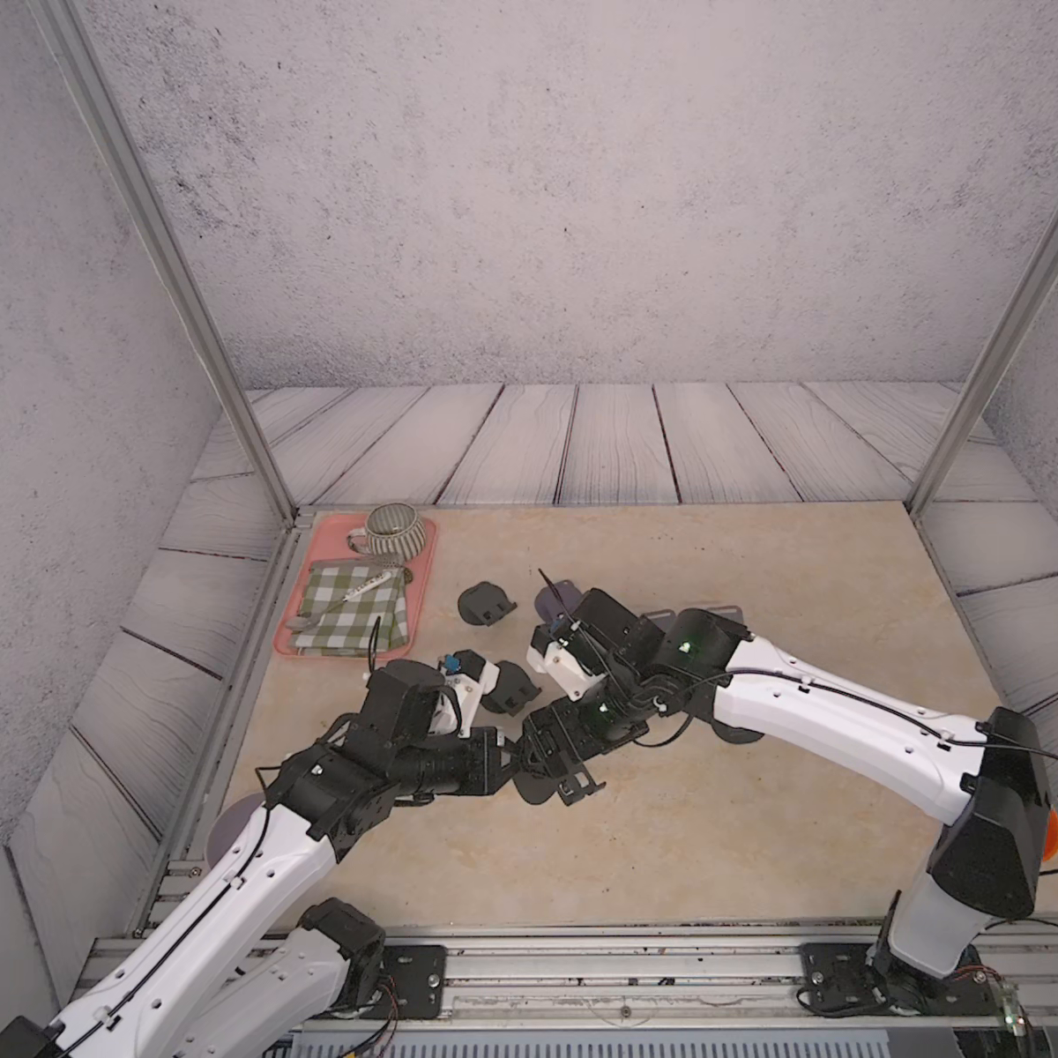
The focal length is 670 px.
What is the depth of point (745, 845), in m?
0.85
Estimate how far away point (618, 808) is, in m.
0.88
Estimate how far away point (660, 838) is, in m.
0.85
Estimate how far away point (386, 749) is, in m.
0.57
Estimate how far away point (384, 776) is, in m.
0.57
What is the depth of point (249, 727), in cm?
95.1
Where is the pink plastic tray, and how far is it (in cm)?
(328, 540), 120.4 cm
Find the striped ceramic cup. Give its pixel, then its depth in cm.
(398, 532), 110.3 cm
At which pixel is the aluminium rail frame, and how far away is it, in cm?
(401, 982), 73.6 cm
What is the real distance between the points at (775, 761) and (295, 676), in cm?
71.7
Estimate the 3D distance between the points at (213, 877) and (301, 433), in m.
0.83
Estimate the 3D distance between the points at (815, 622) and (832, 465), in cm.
31.5
